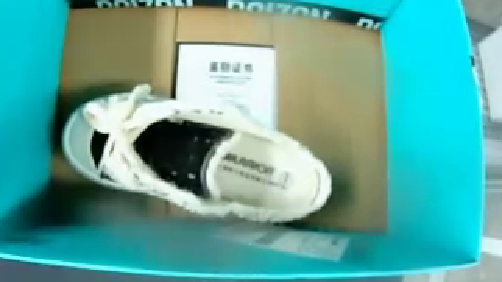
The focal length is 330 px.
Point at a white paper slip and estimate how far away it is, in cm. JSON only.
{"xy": [217, 74], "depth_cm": 34.4}
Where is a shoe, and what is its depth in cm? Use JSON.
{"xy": [211, 162], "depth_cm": 25.7}
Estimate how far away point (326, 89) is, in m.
0.343
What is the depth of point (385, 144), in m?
0.343
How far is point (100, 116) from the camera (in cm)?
27.0
